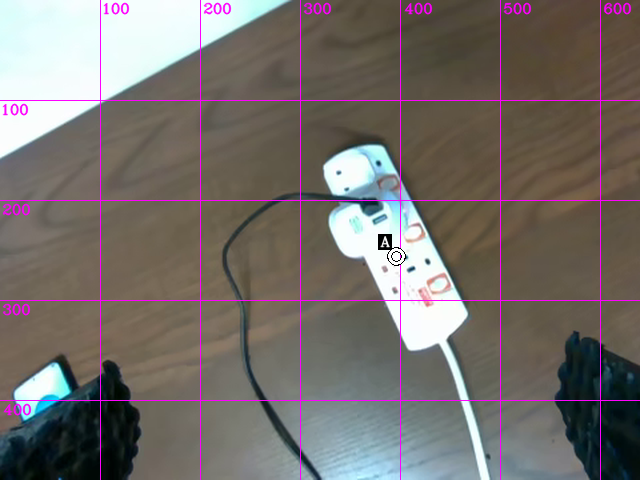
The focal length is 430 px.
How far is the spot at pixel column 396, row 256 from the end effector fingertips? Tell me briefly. Looks like 32.9 cm.
